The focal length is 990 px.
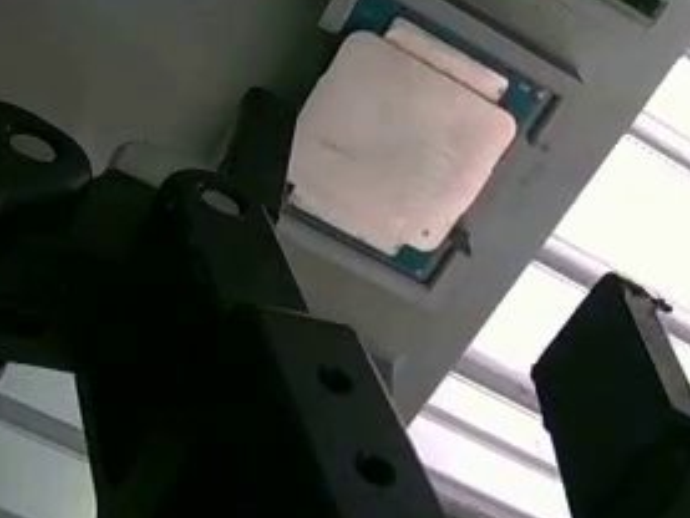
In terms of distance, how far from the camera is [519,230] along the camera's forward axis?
0.239 meters

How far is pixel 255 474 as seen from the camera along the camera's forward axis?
0.264ft

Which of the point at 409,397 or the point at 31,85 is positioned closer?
the point at 31,85

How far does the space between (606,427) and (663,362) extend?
0.038 feet

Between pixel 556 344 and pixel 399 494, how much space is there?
0.259 feet

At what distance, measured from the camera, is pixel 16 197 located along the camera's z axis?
97 mm

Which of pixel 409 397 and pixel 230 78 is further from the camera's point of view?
pixel 409 397

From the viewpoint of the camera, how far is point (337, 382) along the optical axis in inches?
3.43

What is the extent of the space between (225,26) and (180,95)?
2.0 cm

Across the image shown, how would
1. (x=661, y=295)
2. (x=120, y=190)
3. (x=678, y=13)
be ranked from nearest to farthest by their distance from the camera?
(x=120, y=190), (x=678, y=13), (x=661, y=295)

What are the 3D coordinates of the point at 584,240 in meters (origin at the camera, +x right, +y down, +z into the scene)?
(0.060, -0.005, 0.247)

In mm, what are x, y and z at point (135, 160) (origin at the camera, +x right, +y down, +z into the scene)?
(-25, -12, 121)

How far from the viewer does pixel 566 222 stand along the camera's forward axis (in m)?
0.244

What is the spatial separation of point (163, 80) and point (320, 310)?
0.225 ft

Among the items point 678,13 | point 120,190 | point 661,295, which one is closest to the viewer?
point 120,190

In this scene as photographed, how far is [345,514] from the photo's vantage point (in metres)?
0.070

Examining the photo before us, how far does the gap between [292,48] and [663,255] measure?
107mm

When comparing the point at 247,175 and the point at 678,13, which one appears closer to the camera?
the point at 247,175

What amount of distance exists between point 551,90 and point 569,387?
90 millimetres

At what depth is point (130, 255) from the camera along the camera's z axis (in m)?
0.110

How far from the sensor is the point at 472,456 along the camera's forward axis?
0.919ft

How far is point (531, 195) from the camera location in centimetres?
23.5

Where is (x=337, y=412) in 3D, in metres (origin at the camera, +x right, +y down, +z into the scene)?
(-0.001, 0.013, 0.081)
